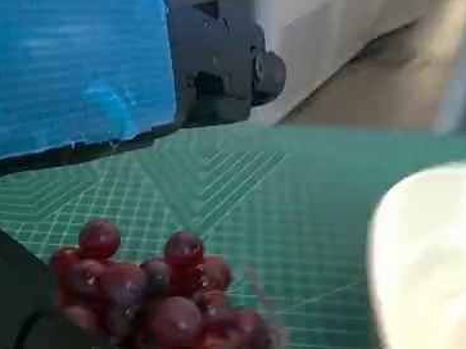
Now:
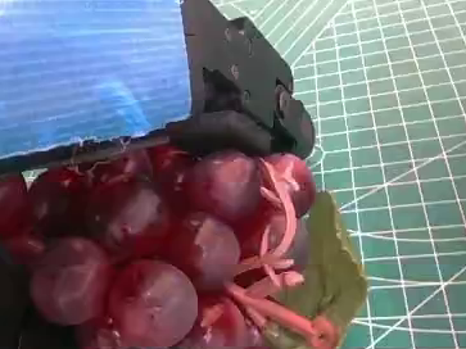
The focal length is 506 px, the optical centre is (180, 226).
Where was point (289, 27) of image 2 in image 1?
[229, 178]
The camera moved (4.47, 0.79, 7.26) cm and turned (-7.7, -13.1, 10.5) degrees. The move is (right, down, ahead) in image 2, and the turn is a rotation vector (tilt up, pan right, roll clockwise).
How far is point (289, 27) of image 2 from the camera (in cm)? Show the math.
Match in image 1: (229, 178)
Lens distortion: small
Without the rotation = (229, 178) rotated by (7.7, 13.1, -10.5) degrees = (336, 84)
Disparity in y = 84 − 27 = 57 px
Pixels from centre = 84 − 226 = -142 px
Depth = (focal length × move down − pixels from centre × move ahead) / disparity = (506 × 0.79 − (-142) × 7.26) / 57 = (399.74 − (-1030.92)) / 57 = 1430.66 / 57 = 25.1 cm
